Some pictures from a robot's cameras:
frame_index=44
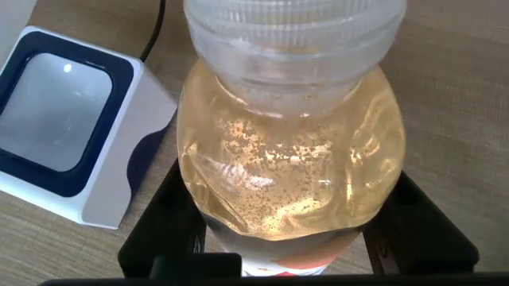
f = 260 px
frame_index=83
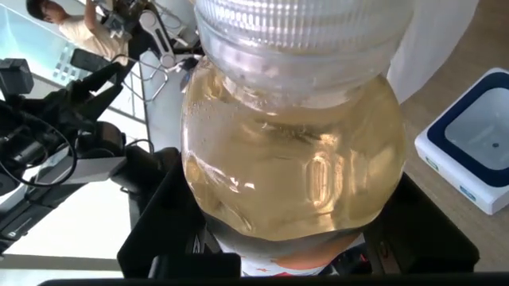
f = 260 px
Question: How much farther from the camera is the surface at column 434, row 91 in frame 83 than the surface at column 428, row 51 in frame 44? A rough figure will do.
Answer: 122mm.

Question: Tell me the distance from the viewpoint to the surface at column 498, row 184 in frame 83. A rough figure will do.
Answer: 230mm.

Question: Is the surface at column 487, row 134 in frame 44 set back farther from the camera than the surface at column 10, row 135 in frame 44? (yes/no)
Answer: Yes.

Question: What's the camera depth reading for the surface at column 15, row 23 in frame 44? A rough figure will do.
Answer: 222mm.

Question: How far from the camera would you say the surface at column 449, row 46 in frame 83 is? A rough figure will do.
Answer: 326mm.

